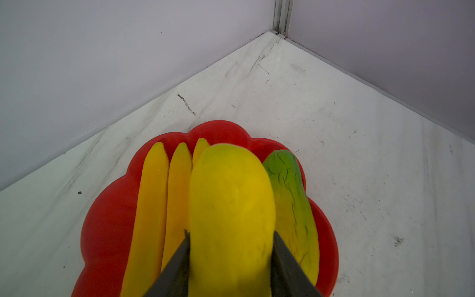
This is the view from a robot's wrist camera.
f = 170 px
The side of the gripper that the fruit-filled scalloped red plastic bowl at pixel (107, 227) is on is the left.
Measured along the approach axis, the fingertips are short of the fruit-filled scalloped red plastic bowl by 2.7 in.
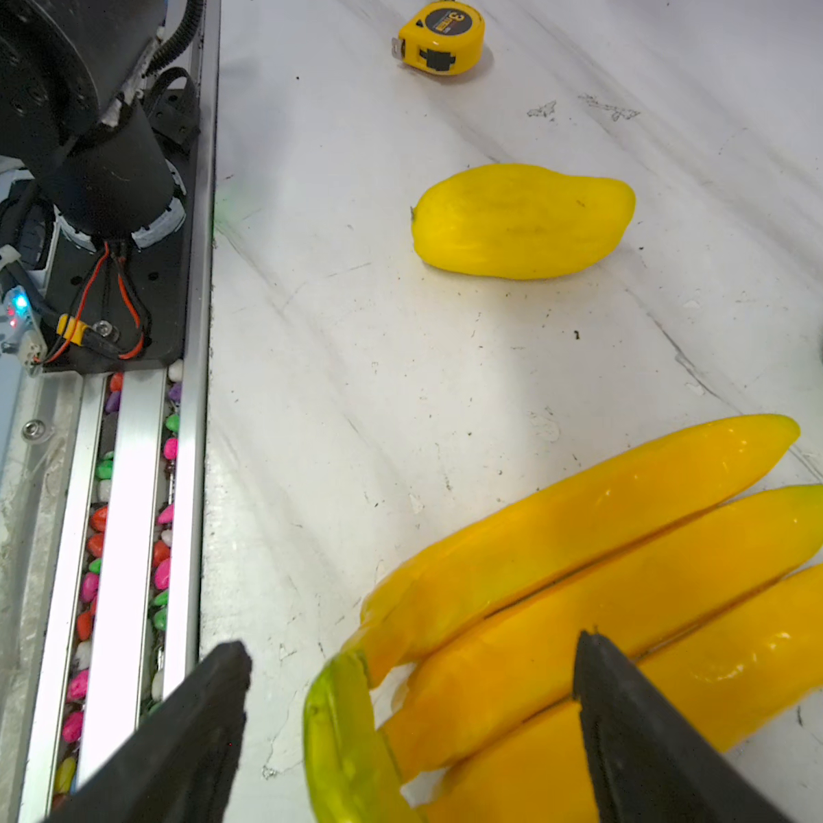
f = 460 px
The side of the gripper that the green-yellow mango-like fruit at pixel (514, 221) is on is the right.
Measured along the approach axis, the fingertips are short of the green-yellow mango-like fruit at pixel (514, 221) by 7.6 in.
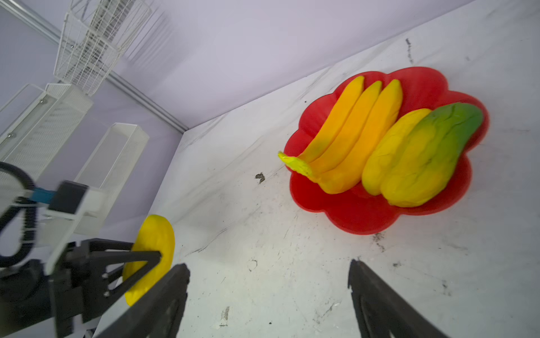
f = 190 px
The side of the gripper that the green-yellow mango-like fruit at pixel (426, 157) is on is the right.
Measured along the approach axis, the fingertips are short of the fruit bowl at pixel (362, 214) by 5.2 in.
